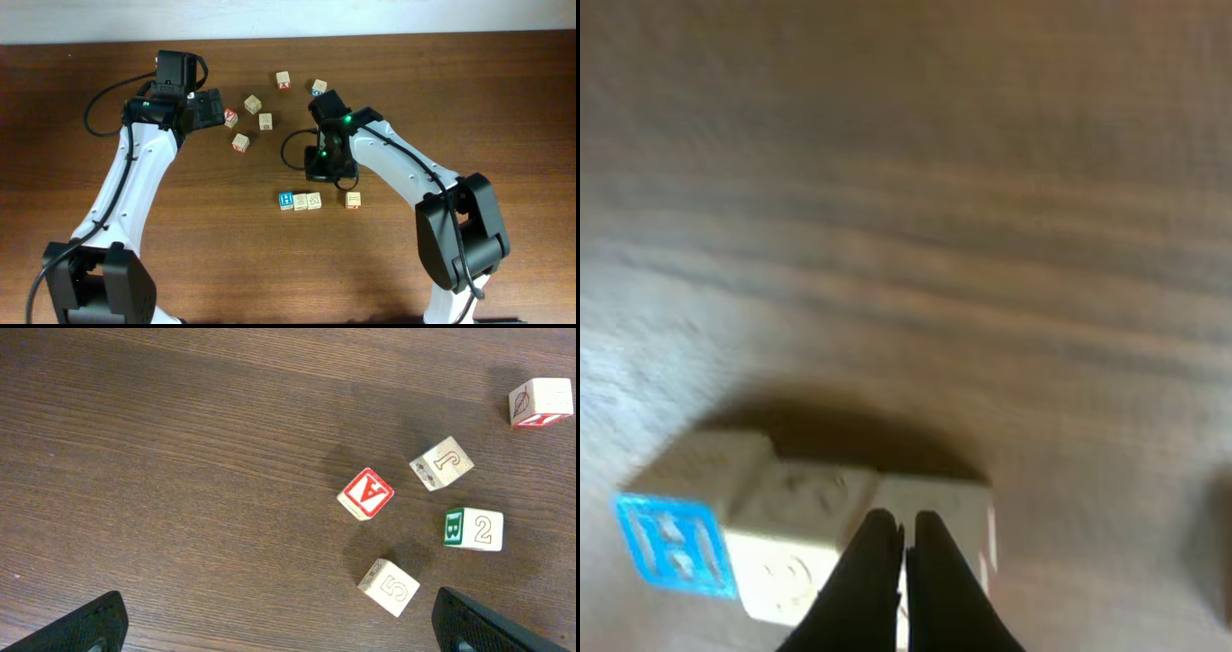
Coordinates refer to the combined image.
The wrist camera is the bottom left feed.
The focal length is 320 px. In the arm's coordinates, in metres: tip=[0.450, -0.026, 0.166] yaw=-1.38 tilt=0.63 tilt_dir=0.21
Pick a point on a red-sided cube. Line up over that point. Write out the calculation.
Red-sided cube: at (541, 400)
Where the gripper would land: (283, 571)
Error right in the picture ~ 0.211 m
Error up in the picture ~ 0.138 m
Picture right, in the arm's axes = (cos(yaw), sin(yaw)) = (cos(-1.38), sin(-1.38)) = (0.190, -0.982)
Picture up, in the arm's axes = (-sin(yaw), cos(yaw)) = (0.982, 0.190)
Move = error right * picture right + error up * picture up = 0.211 * (0.190, -0.982) + 0.138 * (0.982, 0.190) = (0.176, -0.181) m
New position = tip + move = (0.450, -0.026) + (0.176, -0.181) = (0.626, -0.207) m
Length of the move = sqrt(0.176**2 + (-0.181)**2) = 0.252 m
Lined up already (within 0.02 m)? 0.252 >= 0.02, so no
